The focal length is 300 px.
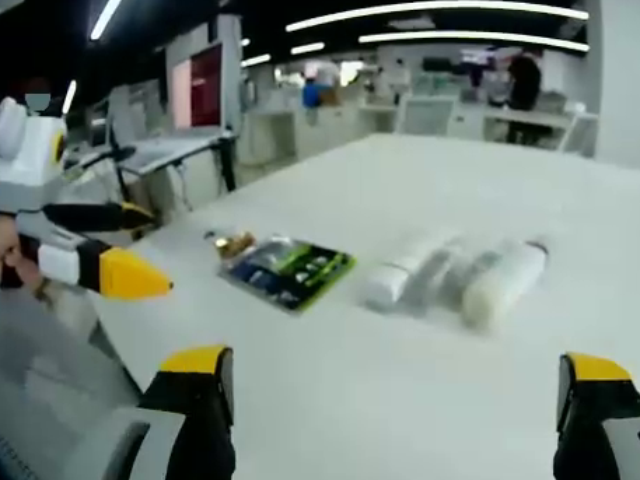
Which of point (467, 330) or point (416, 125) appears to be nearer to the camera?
point (467, 330)

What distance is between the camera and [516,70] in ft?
8.29

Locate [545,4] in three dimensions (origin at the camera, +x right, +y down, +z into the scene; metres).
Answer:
(3.185, -3.613, 2.405)

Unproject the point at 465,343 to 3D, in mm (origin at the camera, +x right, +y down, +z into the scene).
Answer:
(127, 97, 234)

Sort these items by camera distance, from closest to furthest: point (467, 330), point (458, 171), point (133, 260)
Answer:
1. point (133, 260)
2. point (467, 330)
3. point (458, 171)

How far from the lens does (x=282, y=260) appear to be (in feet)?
1.30

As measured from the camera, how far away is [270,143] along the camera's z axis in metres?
3.68

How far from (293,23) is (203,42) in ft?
5.13

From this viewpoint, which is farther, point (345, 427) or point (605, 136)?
point (605, 136)

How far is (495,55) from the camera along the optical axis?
3265mm

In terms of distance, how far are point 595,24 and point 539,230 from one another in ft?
10.17

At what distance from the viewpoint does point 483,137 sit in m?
2.08

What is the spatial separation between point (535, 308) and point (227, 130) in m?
0.74

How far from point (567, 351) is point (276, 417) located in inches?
10.22

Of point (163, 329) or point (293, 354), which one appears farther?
point (163, 329)

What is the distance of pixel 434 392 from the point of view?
0.655 feet

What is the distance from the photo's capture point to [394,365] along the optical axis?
23.2cm

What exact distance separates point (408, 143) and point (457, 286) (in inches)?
32.99

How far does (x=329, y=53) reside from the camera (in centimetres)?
414.8

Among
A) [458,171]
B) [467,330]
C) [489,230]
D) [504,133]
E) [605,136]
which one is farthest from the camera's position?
[504,133]

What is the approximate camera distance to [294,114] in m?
3.02

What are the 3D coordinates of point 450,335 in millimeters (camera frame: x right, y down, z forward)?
(117, 91, 247)

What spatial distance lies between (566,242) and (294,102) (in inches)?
127.42
